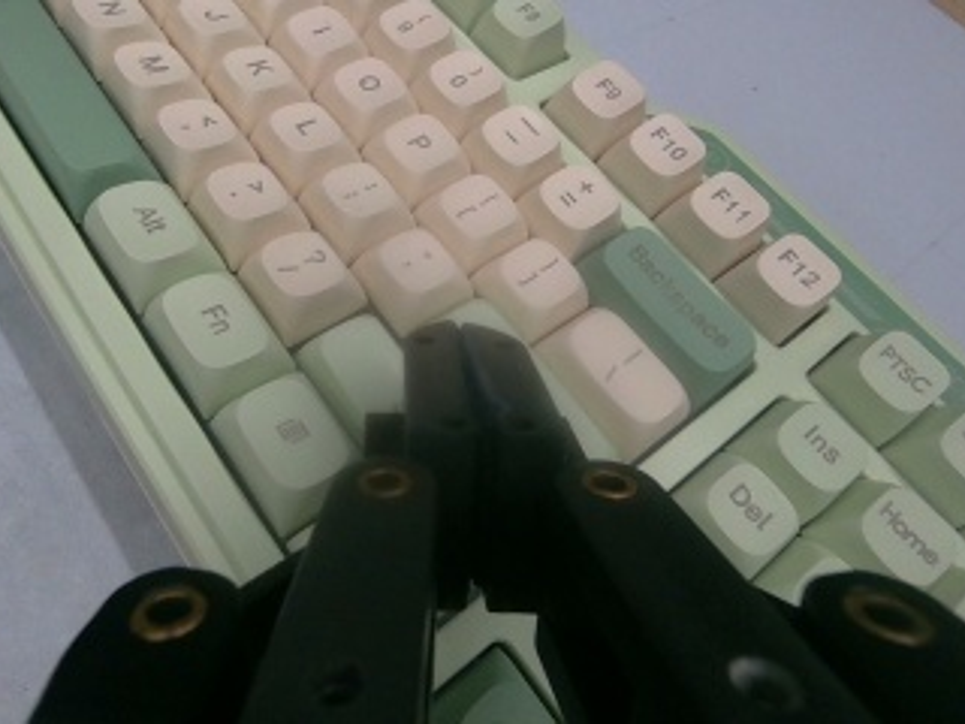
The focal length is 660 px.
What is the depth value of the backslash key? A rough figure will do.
That's 0.12m.
